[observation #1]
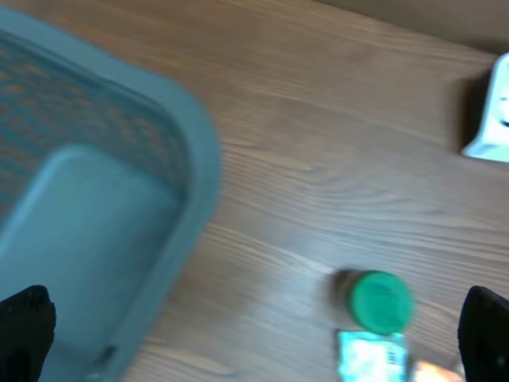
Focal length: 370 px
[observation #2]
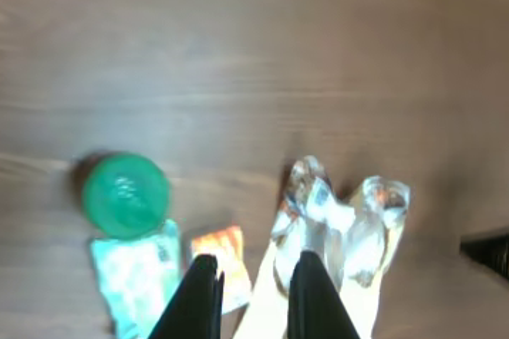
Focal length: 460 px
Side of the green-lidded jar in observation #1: right.
